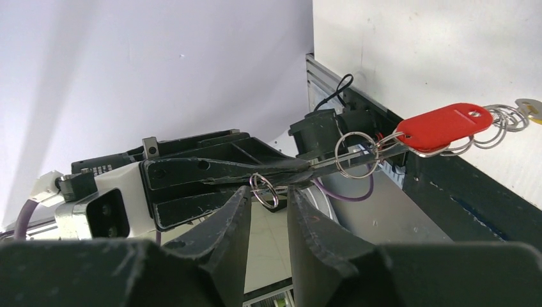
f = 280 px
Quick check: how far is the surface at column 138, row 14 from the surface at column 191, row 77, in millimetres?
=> ~168 mm
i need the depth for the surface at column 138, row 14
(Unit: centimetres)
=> ~56.6 cm
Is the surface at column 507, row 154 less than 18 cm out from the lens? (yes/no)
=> no
